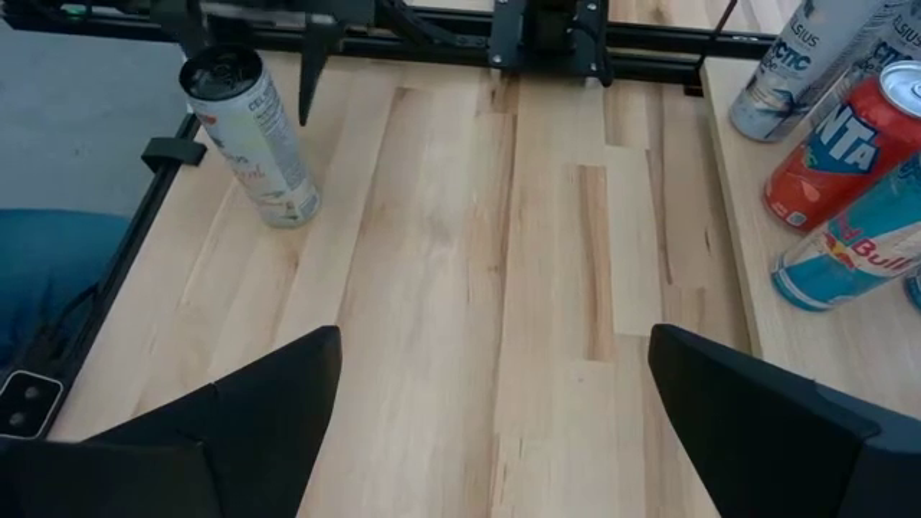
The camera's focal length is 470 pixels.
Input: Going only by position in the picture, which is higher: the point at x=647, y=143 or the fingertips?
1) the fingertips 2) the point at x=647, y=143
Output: 2
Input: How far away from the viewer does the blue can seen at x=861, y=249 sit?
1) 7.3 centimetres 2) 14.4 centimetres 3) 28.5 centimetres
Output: 3
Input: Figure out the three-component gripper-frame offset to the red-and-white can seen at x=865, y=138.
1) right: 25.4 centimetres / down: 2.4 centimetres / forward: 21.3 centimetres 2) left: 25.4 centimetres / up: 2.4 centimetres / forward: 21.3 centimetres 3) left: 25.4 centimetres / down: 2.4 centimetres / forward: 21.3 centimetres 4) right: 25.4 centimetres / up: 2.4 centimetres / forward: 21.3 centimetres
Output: 4
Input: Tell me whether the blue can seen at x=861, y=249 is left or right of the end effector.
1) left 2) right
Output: 2
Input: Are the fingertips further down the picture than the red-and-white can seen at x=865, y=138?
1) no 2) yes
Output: 2
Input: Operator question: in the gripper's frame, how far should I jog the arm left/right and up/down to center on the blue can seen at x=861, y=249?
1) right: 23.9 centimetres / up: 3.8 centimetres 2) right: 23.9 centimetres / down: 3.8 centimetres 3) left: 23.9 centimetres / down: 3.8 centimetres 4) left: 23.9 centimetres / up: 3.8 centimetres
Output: 2
